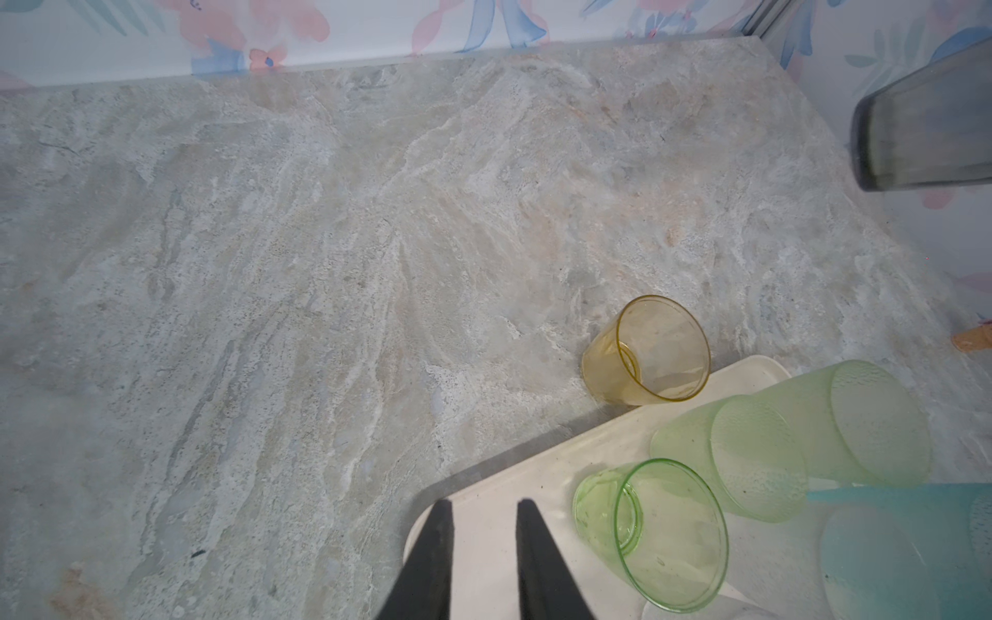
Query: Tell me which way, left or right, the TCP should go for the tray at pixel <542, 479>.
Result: right
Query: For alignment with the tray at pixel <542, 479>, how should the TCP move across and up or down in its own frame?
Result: right 4.5 centimetres; down 14.1 centimetres
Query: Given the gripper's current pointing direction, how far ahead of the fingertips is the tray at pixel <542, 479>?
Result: 13.0 centimetres
